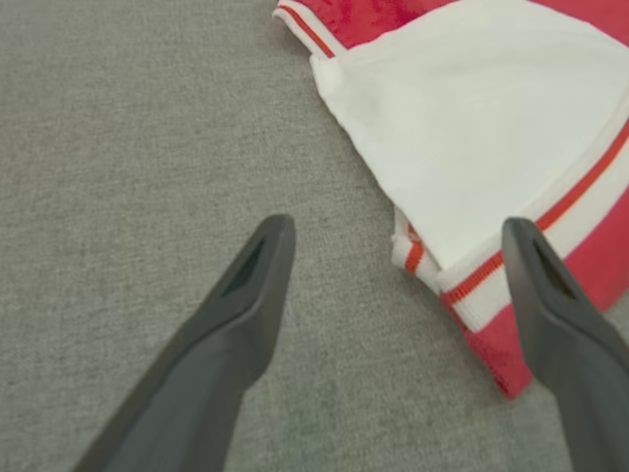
The white sleeve at pixel 485,120 or the point at 138,420, which one's closer?
a. the point at 138,420
b. the white sleeve at pixel 485,120
a.

How much farther from the camera is the point at 507,51 than the point at 540,143?
a. 6 cm
b. 3 cm
b.

Estimate the camera's range to the point at 50,276.
a. 29 cm
b. 16 cm
b.

Is the point at 376,325 nearer than 19 cm to the camera or not?
a. No
b. Yes
b.

Tell me if the point at 383,307 is nearer to the camera than 40 cm.
a. No
b. Yes
b.

What depth does the camera see the point at 595,216 at?
a. 20 cm
b. 14 cm
b.

